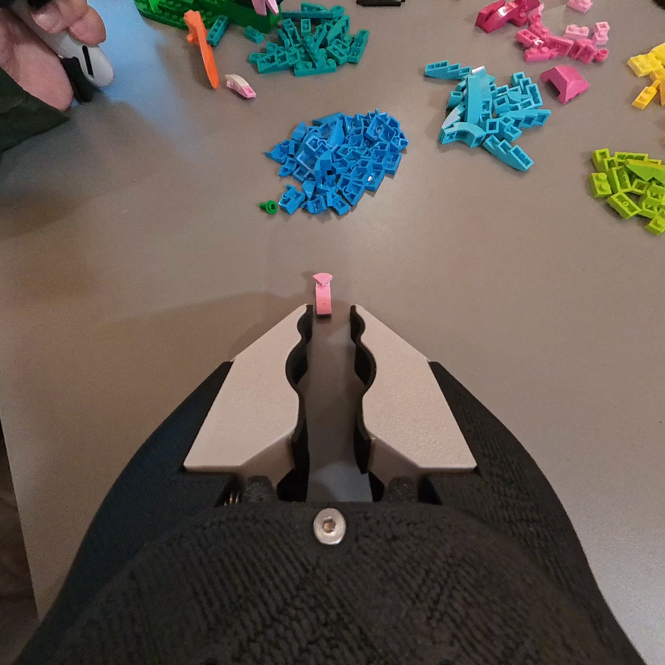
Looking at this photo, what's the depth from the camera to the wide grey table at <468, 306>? 6.1 inches
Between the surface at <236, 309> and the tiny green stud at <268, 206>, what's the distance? 2.7 inches
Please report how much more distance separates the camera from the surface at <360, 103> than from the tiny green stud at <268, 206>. 1.2 inches
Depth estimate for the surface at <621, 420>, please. 5.2 inches
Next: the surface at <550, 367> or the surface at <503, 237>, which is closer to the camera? the surface at <550, 367>
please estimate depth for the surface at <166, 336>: 6.1 inches
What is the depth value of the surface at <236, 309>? 6.3 inches
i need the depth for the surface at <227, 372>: 3.6 inches
